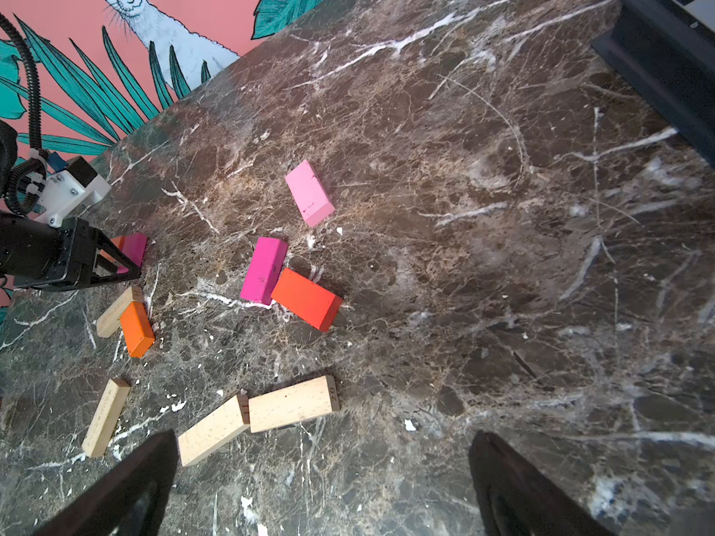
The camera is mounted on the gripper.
In this wrist-cam shot, is the orange block at (x=299, y=295) on the left or the right side of the fingers?
Answer:
Left.
